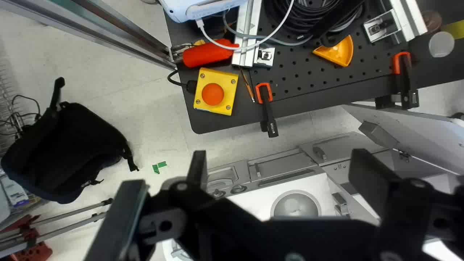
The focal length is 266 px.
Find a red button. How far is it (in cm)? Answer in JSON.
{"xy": [213, 94], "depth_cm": 46.4}
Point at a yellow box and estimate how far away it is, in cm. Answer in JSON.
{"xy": [228, 91], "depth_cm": 49.0}
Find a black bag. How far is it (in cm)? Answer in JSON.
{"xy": [69, 152], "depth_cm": 112.5}
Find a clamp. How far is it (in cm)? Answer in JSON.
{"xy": [268, 106], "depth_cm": 51.7}
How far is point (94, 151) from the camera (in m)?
1.175
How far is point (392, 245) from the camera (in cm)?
7.2
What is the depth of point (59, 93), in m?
1.290
